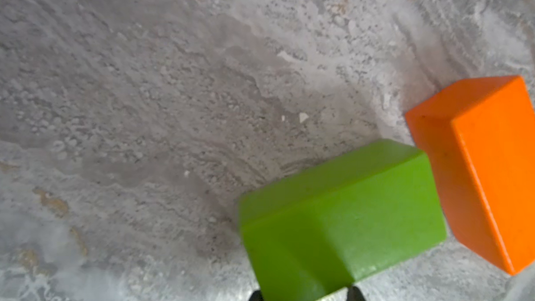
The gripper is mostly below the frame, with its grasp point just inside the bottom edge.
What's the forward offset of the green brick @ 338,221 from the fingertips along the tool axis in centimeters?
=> 0.5 cm
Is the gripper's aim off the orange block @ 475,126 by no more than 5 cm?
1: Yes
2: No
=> 2
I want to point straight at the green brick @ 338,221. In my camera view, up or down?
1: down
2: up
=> 2
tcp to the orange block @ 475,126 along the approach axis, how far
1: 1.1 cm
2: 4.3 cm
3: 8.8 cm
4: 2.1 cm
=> 4
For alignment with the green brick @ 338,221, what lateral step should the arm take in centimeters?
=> 1.0 cm right
